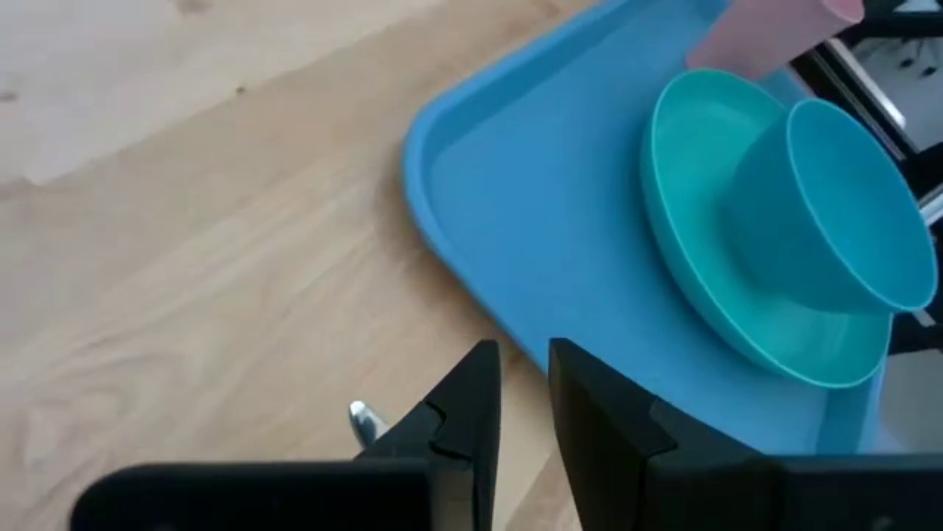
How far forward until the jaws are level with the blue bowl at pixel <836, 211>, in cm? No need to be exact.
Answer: 26
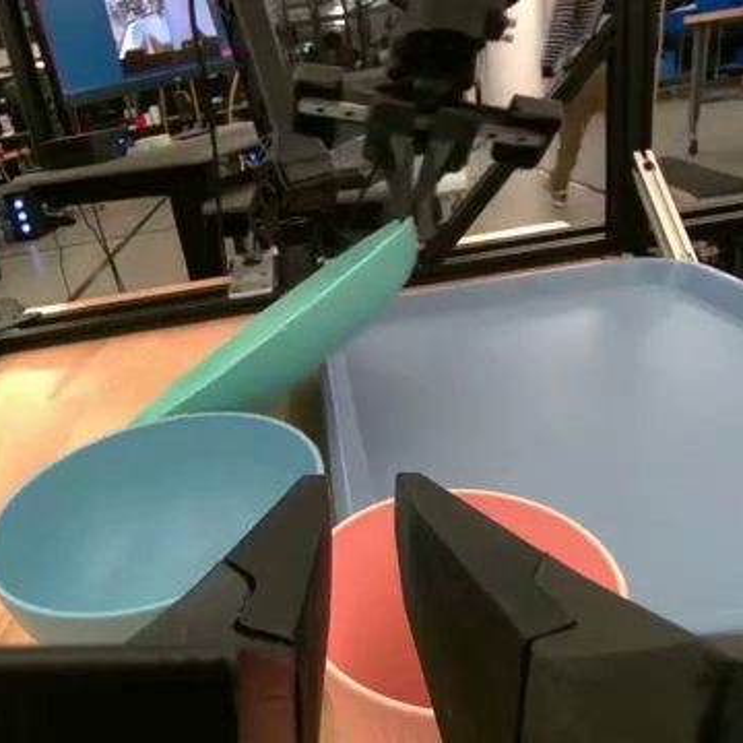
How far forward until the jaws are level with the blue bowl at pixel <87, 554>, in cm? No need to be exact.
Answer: 19
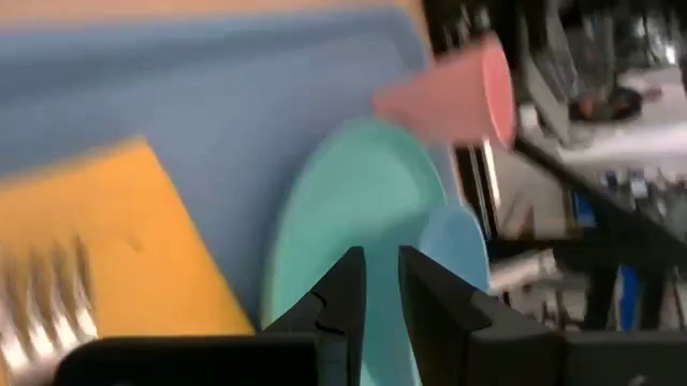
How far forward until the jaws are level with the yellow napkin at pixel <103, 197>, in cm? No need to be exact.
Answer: 4
